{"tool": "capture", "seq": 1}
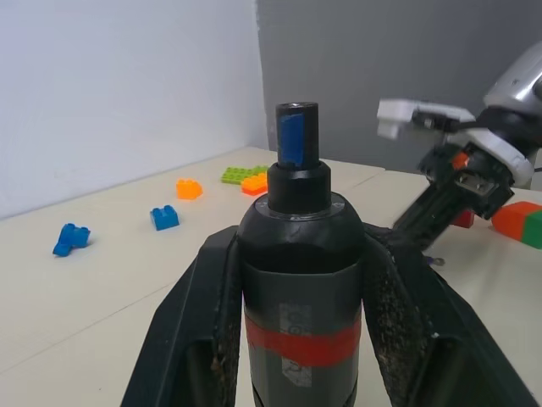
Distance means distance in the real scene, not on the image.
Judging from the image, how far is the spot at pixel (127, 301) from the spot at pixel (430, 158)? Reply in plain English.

The spot at pixel (127, 301) and the spot at pixel (430, 158) sit about 309 mm from each other.

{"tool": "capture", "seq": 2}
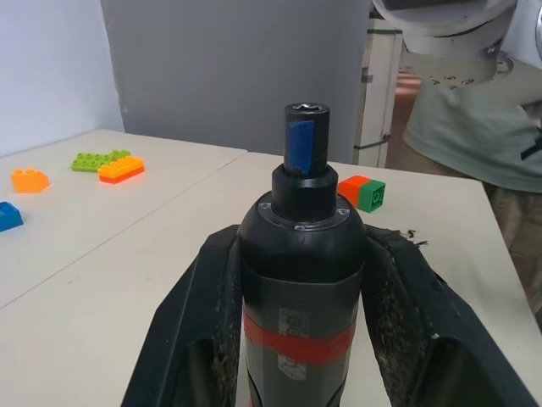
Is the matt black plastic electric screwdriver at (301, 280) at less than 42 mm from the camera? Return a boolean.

False

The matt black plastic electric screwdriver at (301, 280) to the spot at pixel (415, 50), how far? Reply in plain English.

The distance from the matt black plastic electric screwdriver at (301, 280) to the spot at pixel (415, 50) is 159 mm.

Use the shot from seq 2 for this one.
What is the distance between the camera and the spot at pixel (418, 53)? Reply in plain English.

From the lens, the spot at pixel (418, 53) is about 179 mm away.

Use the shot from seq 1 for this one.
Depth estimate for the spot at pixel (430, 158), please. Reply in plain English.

The camera's distance to the spot at pixel (430, 158) comes out to 259 mm.

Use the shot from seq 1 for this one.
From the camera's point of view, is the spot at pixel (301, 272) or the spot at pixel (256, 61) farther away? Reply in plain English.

Between the spot at pixel (256, 61) and the spot at pixel (301, 272), the greater distance from the camera belongs to the spot at pixel (256, 61).

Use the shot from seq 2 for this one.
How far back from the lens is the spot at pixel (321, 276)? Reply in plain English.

The camera is separated from the spot at pixel (321, 276) by 76 mm.

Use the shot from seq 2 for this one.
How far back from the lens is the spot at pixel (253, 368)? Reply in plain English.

As far as I can tell, the spot at pixel (253, 368) is 99 mm from the camera.

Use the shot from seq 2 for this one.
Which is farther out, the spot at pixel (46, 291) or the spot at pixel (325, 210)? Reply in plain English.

Comparing the spot at pixel (46, 291) with the spot at pixel (325, 210), the object at greater depth is the spot at pixel (46, 291).

